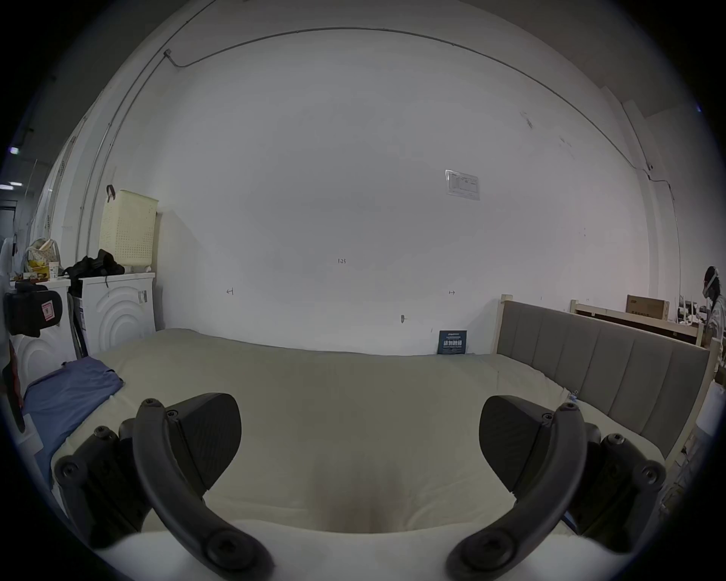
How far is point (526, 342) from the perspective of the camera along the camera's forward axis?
80.8 cm

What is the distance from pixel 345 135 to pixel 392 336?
1164 mm

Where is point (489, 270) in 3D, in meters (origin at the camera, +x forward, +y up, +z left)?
(1.108, 0.121, -0.738)

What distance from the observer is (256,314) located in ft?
3.60

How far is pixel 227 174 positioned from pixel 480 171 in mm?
1549

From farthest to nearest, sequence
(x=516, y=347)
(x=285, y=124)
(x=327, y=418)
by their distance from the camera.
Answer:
1. (x=285, y=124)
2. (x=516, y=347)
3. (x=327, y=418)

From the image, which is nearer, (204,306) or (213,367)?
(213,367)

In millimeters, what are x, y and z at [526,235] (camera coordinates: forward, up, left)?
(1092, 355, -1048)

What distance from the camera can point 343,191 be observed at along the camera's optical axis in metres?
1.06

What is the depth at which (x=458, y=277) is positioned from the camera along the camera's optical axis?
1108 mm

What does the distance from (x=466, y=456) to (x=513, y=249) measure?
1193 mm

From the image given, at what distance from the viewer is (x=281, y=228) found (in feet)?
3.49

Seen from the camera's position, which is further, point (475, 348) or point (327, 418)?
point (475, 348)

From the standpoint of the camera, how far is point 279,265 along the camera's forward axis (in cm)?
108.0

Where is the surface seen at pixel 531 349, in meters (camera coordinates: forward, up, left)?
(0.763, -0.268, -0.771)

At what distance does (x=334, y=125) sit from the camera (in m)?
1.02

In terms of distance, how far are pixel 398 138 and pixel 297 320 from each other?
1182 mm

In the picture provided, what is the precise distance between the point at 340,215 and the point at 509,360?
114.0 cm

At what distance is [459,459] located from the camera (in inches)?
14.15

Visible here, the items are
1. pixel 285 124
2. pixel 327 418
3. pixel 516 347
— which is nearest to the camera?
pixel 327 418

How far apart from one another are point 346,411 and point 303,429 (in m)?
0.15

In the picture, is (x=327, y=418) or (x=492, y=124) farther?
(x=492, y=124)

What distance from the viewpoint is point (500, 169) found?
105.6cm
